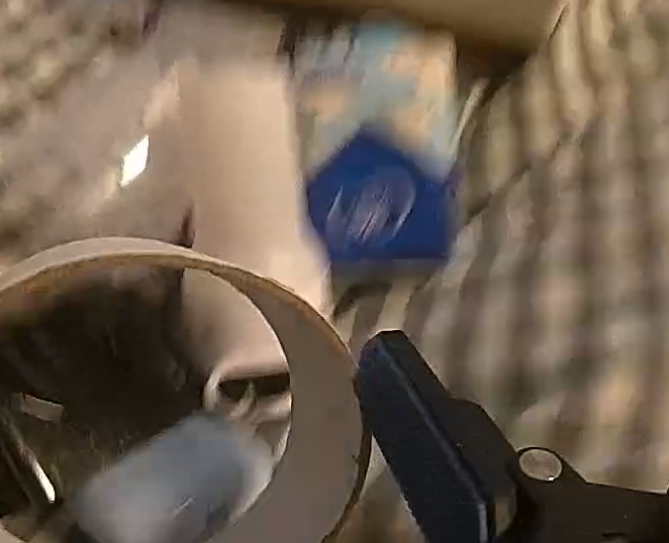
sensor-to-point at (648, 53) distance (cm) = 23.7
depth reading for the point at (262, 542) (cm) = 12.7
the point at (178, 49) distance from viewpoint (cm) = 26.6
